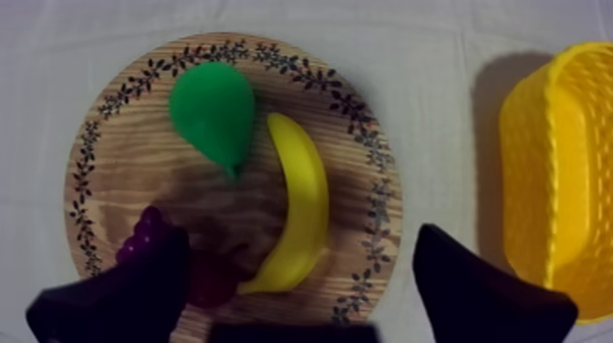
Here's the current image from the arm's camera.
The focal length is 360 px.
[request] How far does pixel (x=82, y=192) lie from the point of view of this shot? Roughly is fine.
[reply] 27 centimetres.
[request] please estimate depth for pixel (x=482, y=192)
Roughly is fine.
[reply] 30 centimetres.
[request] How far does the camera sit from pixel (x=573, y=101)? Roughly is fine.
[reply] 30 centimetres.
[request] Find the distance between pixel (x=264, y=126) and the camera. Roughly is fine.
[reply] 28 centimetres.
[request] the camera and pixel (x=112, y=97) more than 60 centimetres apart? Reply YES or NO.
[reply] NO.
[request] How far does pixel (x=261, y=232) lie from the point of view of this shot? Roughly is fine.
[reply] 28 centimetres.
